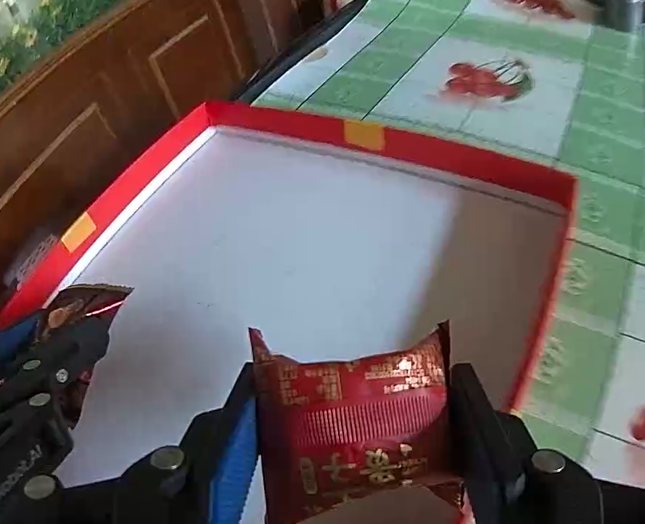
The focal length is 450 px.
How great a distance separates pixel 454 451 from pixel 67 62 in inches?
39.17

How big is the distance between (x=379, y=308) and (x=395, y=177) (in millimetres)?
85

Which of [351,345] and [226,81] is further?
[226,81]

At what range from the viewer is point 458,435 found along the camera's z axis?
0.301 feet

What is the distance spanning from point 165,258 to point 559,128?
0.263m

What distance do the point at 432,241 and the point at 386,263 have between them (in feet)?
0.085

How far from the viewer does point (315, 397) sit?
96 mm

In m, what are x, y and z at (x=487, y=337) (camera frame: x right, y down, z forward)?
(0.070, 0.032, 0.180)

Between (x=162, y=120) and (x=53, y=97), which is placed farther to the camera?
(x=162, y=120)

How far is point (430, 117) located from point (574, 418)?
0.216 m

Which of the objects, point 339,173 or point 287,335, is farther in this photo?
point 339,173

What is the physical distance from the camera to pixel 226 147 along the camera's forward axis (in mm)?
305

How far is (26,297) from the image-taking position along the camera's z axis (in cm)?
22.9

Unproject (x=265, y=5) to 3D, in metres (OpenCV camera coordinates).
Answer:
(-0.181, -0.766, 1.176)

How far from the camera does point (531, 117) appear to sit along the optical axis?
0.889ft

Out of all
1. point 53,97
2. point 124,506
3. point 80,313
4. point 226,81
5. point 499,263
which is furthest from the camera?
point 226,81

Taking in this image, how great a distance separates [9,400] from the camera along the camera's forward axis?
10.9cm

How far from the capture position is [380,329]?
194mm

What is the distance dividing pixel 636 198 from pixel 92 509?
279mm

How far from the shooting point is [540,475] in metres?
0.065

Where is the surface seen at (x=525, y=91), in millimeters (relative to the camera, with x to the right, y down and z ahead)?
(149, -128, 291)

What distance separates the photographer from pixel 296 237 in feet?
0.780

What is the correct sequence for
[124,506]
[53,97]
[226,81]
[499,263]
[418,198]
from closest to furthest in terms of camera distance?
[124,506] → [499,263] → [418,198] → [53,97] → [226,81]
